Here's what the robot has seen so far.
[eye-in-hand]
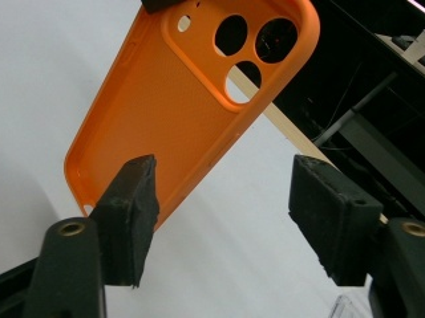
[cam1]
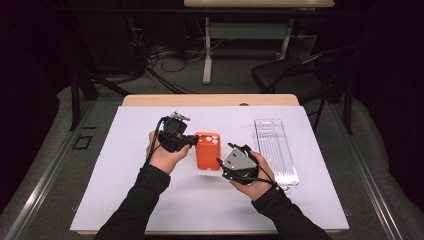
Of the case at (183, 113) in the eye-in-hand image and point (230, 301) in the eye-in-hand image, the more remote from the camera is point (230, 301) in the eye-in-hand image.
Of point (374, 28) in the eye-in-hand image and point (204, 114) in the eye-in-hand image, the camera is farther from point (374, 28) in the eye-in-hand image.
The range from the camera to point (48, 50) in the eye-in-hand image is 29.1 cm.
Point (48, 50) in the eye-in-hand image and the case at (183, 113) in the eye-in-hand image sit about 24.2 cm from each other.
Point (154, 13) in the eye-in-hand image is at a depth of 13.2 cm.
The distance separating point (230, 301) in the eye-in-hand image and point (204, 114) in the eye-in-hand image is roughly 15.7 cm.
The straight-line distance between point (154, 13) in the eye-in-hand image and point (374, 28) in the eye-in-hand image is 160.3 cm.
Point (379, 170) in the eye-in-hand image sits 155.6 cm from the camera.
